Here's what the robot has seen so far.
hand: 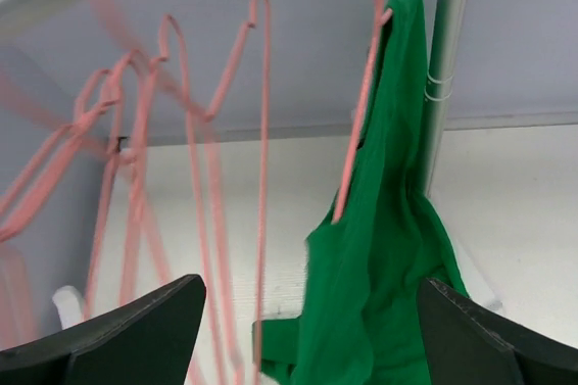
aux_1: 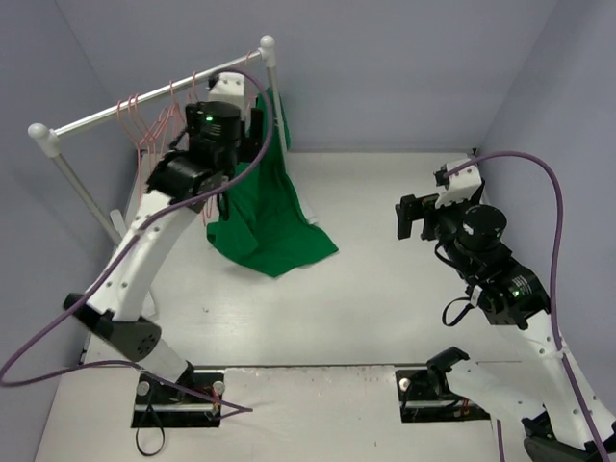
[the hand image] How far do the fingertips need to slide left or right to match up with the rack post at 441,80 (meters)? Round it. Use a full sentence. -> Seen from the wrist camera, the rack post at 441,80 is offset from the fingertips by 0.10 metres right.
